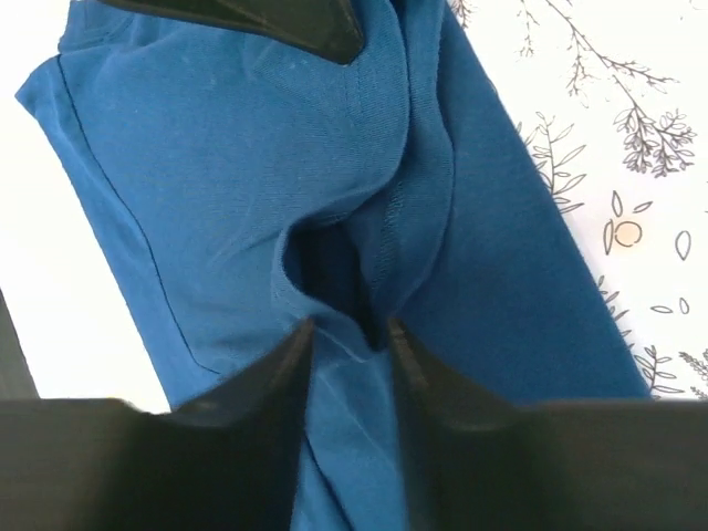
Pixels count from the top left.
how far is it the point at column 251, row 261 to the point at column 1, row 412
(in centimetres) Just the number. 15.4
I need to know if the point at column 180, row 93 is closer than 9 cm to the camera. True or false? false
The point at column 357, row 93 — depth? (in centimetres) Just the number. 14.8
